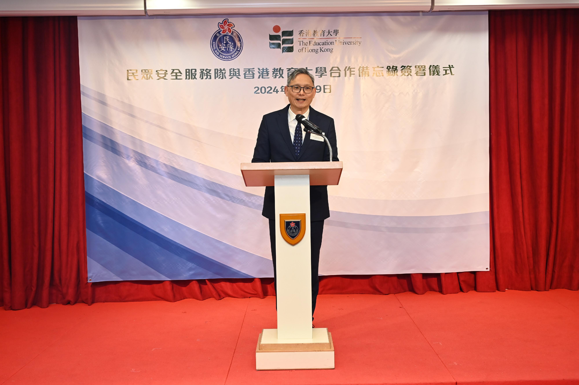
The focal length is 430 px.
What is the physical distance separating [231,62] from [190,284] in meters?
2.00

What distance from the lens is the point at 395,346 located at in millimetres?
2686

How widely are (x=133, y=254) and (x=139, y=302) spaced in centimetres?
42

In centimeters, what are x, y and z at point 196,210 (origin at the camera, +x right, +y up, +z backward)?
(-82, -16, -383)

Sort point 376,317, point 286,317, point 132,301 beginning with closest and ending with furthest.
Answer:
point 286,317
point 376,317
point 132,301

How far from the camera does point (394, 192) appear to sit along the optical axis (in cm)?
384

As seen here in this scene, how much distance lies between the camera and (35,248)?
147 inches

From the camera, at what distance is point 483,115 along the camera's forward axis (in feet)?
12.6

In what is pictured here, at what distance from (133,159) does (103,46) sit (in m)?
1.01

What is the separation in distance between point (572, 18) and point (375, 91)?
74.7 inches

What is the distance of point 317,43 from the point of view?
380cm

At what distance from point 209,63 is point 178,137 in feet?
2.31

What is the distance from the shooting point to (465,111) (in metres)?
3.84

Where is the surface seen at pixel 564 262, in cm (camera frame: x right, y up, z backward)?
(248, -63, -390)

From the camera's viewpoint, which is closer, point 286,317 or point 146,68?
point 286,317

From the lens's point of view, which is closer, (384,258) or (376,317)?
(376,317)

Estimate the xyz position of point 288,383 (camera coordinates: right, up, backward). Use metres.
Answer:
(0.00, -0.97, -2.20)

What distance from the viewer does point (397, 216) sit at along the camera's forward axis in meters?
3.86

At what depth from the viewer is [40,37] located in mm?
3799

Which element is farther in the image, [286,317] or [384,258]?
[384,258]

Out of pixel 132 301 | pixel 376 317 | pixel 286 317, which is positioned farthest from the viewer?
pixel 132 301

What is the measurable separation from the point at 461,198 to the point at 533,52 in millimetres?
1455

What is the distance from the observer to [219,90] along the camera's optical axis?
12.4 ft
